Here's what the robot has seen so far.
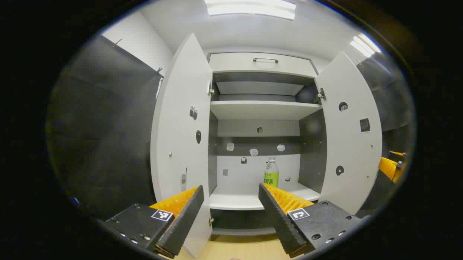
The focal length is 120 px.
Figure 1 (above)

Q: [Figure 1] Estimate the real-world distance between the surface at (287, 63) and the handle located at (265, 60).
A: About 11.0 cm
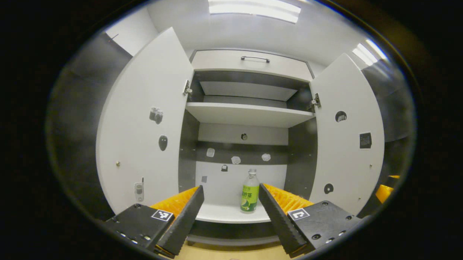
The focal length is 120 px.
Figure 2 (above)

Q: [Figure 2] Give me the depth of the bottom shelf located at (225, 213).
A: About 34.4 cm
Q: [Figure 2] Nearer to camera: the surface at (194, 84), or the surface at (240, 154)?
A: The surface at (194, 84)
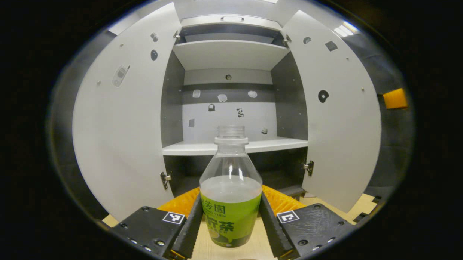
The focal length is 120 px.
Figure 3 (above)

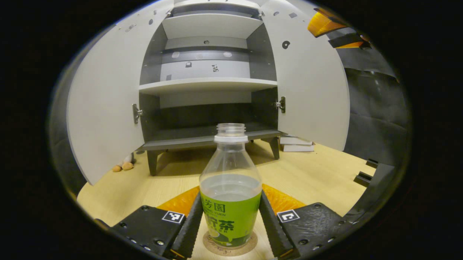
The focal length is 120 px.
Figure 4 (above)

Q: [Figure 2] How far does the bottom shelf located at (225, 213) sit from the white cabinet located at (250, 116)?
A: About 44.1 cm
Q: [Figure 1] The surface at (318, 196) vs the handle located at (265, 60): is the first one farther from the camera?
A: Nope
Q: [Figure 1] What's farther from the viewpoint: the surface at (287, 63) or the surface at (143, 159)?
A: The surface at (143, 159)
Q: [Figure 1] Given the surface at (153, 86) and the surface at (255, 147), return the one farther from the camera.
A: The surface at (153, 86)
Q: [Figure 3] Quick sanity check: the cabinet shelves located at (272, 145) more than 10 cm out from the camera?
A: Yep
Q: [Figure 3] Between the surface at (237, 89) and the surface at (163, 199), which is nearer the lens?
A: The surface at (163, 199)
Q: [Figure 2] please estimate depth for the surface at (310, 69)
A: About 39.6 cm
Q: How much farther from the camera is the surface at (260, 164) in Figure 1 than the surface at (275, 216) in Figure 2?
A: 52.4 cm
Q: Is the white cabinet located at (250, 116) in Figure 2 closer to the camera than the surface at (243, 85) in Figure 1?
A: Yep
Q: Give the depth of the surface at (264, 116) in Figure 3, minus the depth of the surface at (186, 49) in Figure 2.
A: -18.8 cm
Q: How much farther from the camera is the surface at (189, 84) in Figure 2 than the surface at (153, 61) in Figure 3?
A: 15.5 cm
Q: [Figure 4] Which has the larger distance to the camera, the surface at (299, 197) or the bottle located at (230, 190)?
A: The surface at (299, 197)
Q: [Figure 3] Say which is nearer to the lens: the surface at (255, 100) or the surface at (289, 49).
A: The surface at (289, 49)
